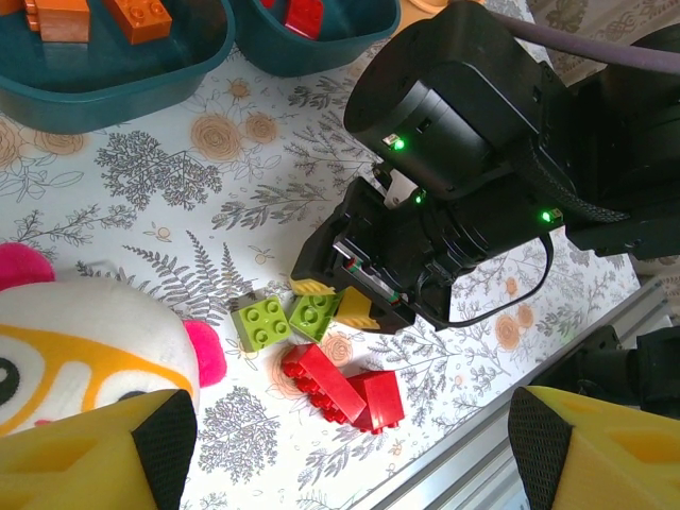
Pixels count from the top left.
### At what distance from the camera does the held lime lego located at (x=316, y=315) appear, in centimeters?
32.8 cm

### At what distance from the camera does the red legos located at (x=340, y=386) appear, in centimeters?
30.2 cm

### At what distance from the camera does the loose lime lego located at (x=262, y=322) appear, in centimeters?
29.6 cm

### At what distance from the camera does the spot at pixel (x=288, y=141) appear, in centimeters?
36.8 cm

